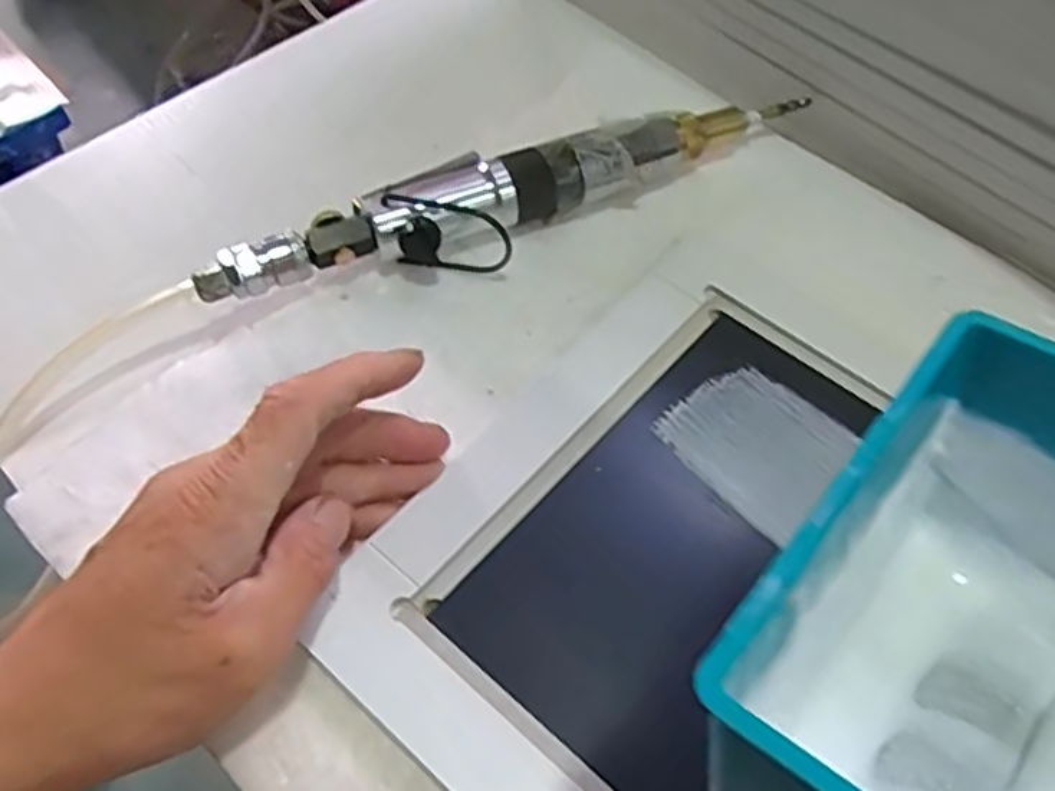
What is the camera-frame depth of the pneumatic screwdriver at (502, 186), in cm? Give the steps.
Edge pixels: (193, 285), (811, 102)
Real size across the line of sight ≈ 30.1 cm
Size in pixels = √((811 - 193)² + (285 - 102)²) = 645 px
Focal length ≈ 870 px
Distance = focal length · real size / size in pixels = 870 · 30.1 / 645 = 40.6 cm
